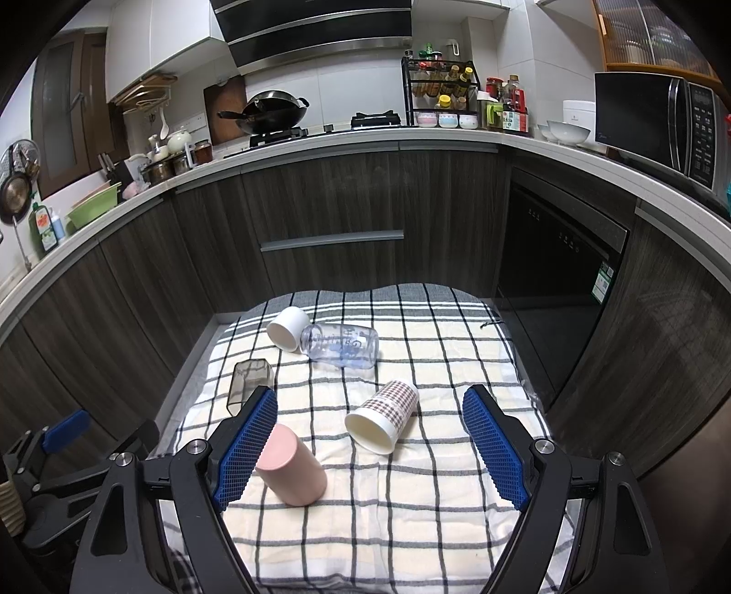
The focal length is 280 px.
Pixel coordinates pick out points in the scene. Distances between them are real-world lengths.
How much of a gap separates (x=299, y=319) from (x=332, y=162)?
0.666m

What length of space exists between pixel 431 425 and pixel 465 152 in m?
0.898

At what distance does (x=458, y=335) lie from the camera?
50.7 centimetres

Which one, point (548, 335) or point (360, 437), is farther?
point (548, 335)

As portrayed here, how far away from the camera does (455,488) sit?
11.43 inches

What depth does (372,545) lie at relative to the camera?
9.49 inches

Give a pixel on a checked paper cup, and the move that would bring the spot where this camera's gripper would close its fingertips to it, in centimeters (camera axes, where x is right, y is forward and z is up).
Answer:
(384, 421), offset (1.6, 18.6, -8.9)

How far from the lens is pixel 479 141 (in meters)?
0.799

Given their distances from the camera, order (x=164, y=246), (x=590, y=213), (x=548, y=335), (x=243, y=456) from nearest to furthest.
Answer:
(x=243, y=456)
(x=590, y=213)
(x=548, y=335)
(x=164, y=246)

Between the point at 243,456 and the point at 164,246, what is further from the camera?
the point at 164,246

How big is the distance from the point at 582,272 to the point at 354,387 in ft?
1.874

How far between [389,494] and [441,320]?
34.8 centimetres

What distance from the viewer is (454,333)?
512 millimetres

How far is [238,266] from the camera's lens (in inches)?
45.50

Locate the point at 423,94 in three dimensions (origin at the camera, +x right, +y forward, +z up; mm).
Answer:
(267, 1056, 1087)

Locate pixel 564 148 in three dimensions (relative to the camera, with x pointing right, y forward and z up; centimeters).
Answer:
(45.0, 44.7, 38.4)

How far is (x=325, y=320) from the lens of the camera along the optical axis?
22.90 inches

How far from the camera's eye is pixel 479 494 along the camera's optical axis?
278 mm
